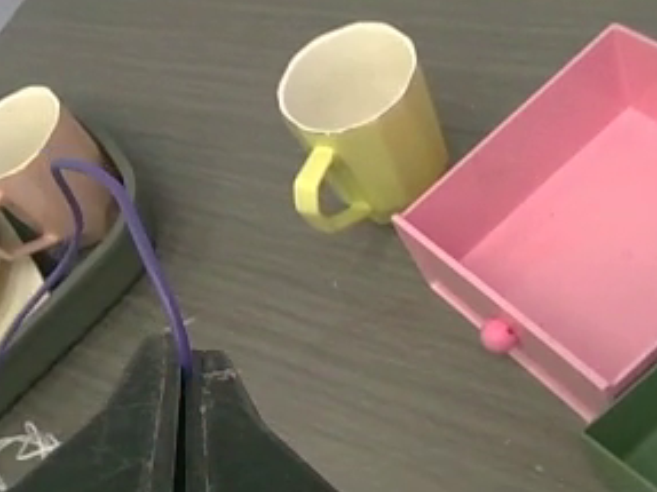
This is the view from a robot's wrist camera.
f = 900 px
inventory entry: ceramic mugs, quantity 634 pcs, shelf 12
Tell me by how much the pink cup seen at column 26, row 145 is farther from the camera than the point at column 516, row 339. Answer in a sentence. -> It's 145 millimetres deeper.
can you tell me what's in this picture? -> a dark gripper holds a purple cord over a dark wood-look table with a yellow mug, an open pink drawer-like box with a round knob, part of a green container, and a pinkish mug in a dark tray.
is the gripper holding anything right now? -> yes, it looks like it's pinching a purple cord between its jaws.
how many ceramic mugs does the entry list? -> it lists 634 pcs.
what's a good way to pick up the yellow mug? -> grab it by its handle or grip it gently around the body, keeping it upright.
